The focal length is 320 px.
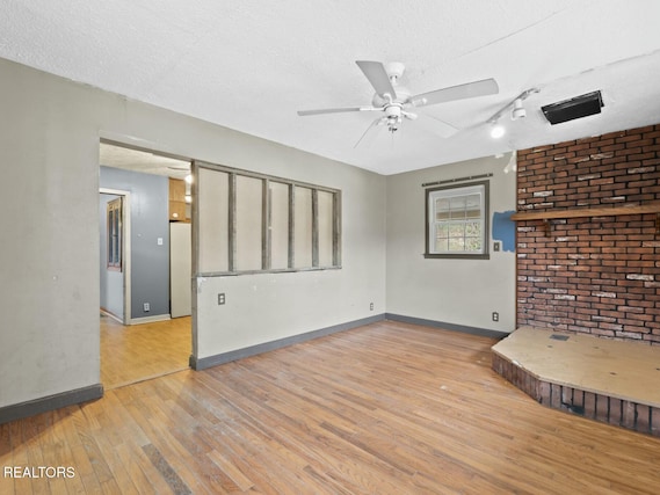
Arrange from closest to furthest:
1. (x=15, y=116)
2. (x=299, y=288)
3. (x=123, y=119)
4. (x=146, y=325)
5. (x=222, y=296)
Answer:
1. (x=15, y=116)
2. (x=123, y=119)
3. (x=222, y=296)
4. (x=299, y=288)
5. (x=146, y=325)

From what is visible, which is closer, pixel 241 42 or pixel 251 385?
pixel 241 42

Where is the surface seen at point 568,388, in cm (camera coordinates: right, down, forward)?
(194, 115, 249)

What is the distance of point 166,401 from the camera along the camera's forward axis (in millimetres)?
2755

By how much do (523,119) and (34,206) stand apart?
464 centimetres

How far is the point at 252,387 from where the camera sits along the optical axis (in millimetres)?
3029

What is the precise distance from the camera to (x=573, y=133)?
376cm

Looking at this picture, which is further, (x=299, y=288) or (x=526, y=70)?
(x=299, y=288)

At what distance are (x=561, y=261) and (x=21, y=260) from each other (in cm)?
566

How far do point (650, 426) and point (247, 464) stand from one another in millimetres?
2786

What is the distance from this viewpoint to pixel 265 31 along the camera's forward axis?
2066 millimetres

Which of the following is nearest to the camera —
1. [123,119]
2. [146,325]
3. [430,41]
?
[430,41]

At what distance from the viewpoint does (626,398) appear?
224 centimetres

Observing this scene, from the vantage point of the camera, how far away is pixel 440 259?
5250 millimetres

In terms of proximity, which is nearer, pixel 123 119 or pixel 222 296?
pixel 123 119

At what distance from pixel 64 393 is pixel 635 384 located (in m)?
4.63

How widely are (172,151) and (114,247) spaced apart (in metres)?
3.89

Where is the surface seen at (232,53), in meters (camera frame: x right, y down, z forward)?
(-0.70, -1.40, 2.31)

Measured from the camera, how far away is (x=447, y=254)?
5.17 meters

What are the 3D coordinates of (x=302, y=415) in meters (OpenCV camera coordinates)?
(-0.22, 1.34, 2.52)

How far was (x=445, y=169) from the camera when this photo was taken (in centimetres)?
518

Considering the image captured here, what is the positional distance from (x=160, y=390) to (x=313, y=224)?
2.83 m

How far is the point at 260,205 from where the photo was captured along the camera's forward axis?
4.13 m
